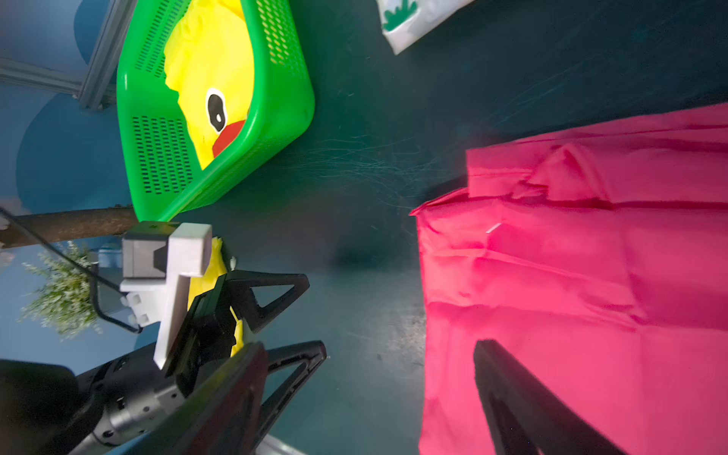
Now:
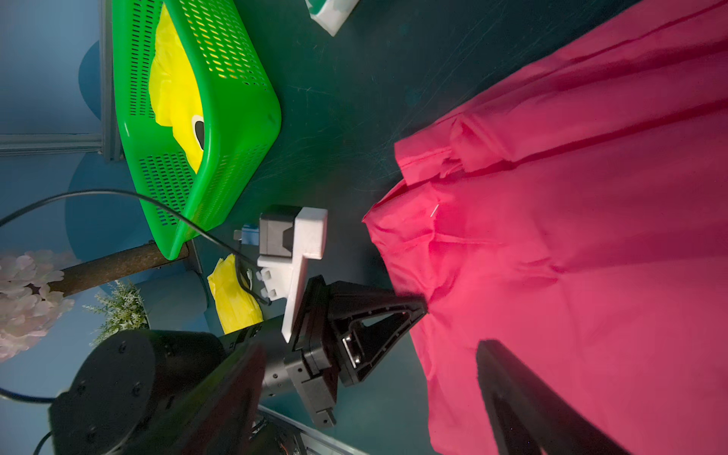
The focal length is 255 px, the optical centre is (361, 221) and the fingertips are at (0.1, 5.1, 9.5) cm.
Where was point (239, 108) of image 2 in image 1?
[280, 95]
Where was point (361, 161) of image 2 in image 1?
[394, 176]
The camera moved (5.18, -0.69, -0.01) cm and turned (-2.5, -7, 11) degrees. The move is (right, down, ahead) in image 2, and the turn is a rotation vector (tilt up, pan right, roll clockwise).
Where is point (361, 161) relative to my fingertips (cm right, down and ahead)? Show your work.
Same point in image 1: (394, 176)
Lens distortion: small
With the camera's turn undone = (394, 176) rotated by (2.5, 7, -11) degrees = (416, 155)
Disparity in x = 416 - 361 = 55 px
Pixels from centre = 416 - 361 = 55 px
Depth = (focal length × move right - pixels from centre × move ahead) / disparity = (255 × 5.18 - 55 × (-0.01)) / 55 = (1320.9 - (-0.55)) / 55 = 1321.45 / 55 = 24.0 cm
Right of the camera ≈ 0.0 cm
Down from the camera ≈ -5.2 cm
From the fingertips = (right, down, depth) - fingertips = (0.0, -5.2, 24.0) - (0.1, 5.1, 9.5) = (-0.1, -10.3, 14.5) cm
Between the fingers? no
